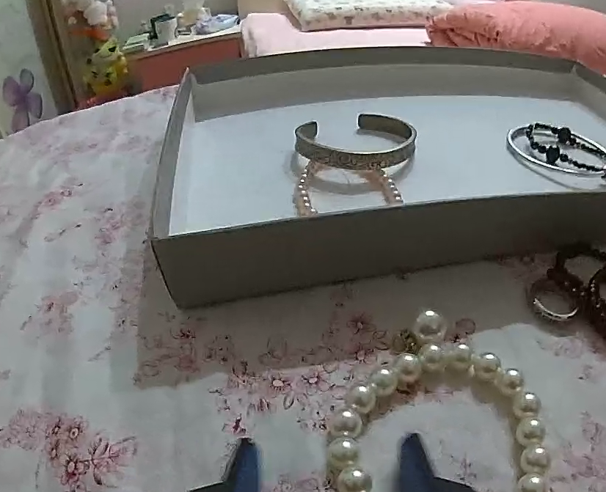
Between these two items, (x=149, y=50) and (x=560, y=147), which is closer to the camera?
(x=560, y=147)

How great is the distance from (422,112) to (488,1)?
202.9cm

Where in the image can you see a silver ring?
(555, 307)

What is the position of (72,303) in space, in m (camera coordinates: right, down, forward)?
(-0.100, 0.021, 0.177)

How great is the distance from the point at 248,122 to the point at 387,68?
4.43 inches

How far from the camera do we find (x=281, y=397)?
136mm

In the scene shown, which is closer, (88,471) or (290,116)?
(88,471)

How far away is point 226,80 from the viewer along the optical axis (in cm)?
30.9

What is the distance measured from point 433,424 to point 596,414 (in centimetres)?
5.8

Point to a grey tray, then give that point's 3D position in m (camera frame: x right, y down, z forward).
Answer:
(258, 270), at (-0.016, 0.009, 0.160)

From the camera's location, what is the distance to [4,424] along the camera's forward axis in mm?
132

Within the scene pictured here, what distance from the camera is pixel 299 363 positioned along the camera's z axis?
145 mm

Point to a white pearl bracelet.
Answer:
(526, 439)

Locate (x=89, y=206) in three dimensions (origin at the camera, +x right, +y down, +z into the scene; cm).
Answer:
(-12.0, -2.7, 23.7)

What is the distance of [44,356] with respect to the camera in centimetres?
15.6

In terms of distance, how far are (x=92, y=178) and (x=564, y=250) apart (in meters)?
0.265

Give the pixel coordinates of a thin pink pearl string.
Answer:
(303,194)

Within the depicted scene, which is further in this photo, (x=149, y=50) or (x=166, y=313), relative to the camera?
(x=149, y=50)

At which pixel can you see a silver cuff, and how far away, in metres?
[357, 159], 0.220 metres

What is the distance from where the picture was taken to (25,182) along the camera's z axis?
0.278 meters

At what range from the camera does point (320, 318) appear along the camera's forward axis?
0.525ft

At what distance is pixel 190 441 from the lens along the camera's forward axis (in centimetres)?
12.5
